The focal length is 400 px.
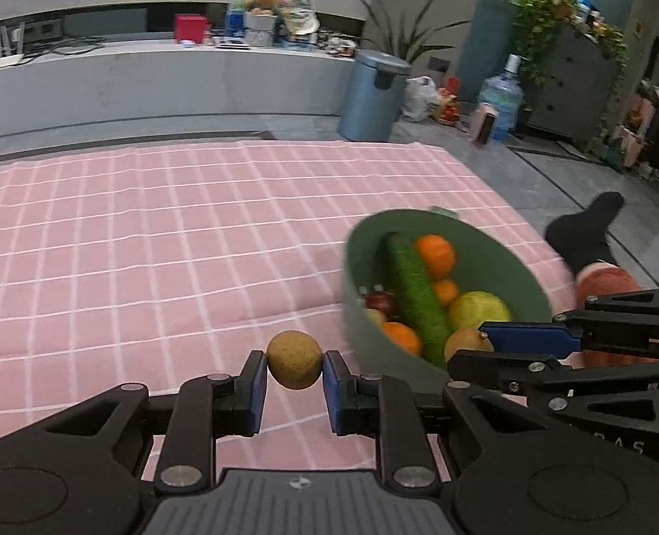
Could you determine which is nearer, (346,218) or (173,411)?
(173,411)

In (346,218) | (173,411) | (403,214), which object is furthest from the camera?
(346,218)

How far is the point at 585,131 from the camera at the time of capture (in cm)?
275.7

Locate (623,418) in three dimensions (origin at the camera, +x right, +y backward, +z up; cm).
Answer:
(9.9, -9.9, -5.0)

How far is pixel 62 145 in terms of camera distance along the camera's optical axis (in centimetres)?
121.6

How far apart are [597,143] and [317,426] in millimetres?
3899

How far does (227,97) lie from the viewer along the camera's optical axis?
5.165ft

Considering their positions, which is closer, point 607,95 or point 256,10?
point 256,10

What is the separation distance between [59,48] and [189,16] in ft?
1.94

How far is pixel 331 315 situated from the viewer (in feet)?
1.18

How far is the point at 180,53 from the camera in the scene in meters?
1.35

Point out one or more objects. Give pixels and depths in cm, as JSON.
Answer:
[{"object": "pink checked cloth", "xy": [83, 241], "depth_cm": 35.1}, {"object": "green round plastic bowl", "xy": [500, 257], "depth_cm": 36.6}]

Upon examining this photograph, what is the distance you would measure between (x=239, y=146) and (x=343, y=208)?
0.20 m

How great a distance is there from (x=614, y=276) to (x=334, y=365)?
43.6cm

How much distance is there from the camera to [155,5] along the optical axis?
1.36 m

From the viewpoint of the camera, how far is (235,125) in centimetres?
157.0

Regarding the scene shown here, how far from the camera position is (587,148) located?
294.7 centimetres

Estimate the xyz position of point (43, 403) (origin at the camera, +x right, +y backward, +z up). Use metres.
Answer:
(-0.204, -0.221, -0.100)
